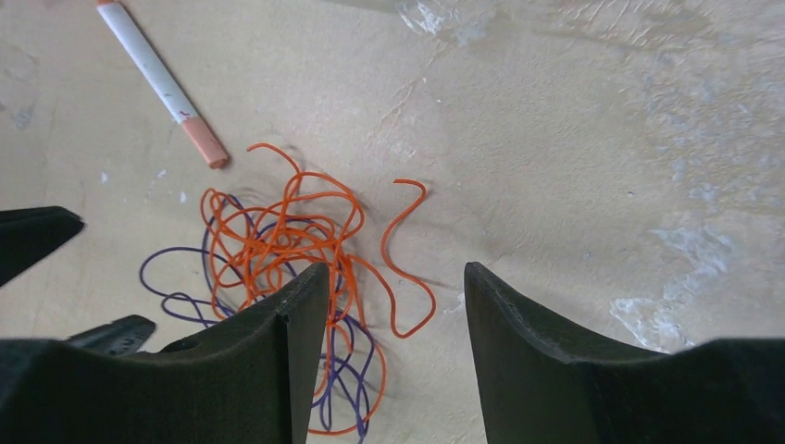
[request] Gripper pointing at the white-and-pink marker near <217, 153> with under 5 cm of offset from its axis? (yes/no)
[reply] no
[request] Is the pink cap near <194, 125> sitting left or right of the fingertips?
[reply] left
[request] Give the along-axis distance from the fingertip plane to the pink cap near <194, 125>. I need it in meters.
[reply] 0.112 m
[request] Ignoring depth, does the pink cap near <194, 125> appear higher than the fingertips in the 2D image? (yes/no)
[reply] yes
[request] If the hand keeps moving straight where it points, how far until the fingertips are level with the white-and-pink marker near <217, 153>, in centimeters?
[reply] 9.9 cm
